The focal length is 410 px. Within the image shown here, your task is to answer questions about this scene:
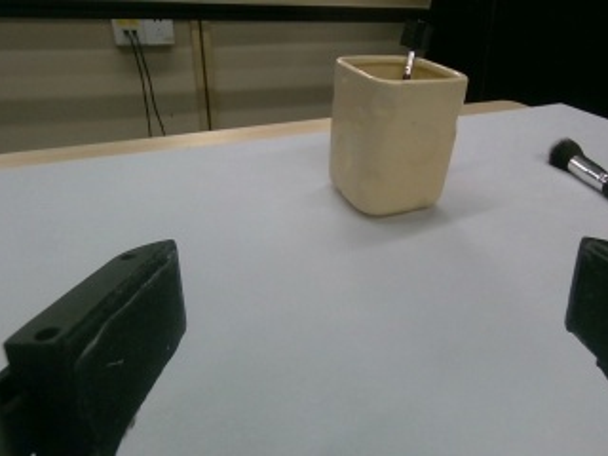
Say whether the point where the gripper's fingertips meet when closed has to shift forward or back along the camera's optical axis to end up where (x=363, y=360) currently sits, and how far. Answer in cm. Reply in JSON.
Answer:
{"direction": "forward", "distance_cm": 9.9}

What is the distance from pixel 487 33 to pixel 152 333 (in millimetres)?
1603

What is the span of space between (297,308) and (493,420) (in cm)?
11.6

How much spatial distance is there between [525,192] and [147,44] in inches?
50.71

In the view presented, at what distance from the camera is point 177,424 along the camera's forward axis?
0.182 m

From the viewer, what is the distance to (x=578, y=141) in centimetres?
50.1

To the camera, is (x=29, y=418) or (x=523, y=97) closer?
(x=29, y=418)

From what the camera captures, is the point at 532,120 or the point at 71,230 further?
the point at 532,120

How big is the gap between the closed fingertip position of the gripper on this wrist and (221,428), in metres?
0.117

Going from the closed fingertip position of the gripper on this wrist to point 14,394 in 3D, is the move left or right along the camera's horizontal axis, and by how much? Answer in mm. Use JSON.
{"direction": "left", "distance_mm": 58}

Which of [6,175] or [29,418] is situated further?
[6,175]

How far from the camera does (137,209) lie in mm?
331

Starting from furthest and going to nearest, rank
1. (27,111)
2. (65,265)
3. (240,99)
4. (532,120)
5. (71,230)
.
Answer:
(240,99) → (27,111) → (532,120) → (71,230) → (65,265)

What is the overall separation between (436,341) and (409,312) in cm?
2.4

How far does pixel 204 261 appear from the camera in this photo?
27.9 centimetres

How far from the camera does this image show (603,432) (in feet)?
0.584

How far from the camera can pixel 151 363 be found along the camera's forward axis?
0.078 m

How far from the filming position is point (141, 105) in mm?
1400

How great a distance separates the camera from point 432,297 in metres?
0.253

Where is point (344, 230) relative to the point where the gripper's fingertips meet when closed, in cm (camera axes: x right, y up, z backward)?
(1.3, 0.5, -20.2)

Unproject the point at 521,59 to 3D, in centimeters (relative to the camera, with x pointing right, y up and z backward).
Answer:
(70.4, 54.4, -127.5)

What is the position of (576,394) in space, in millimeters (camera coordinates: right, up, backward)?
(136, -83, -195)

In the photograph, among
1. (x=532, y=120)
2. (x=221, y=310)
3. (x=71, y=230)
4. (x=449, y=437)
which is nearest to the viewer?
(x=449, y=437)

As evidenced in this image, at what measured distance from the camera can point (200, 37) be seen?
1.390 meters

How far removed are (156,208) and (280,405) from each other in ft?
0.664

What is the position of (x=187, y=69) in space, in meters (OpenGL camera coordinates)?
(-0.389, 0.533, -1.415)
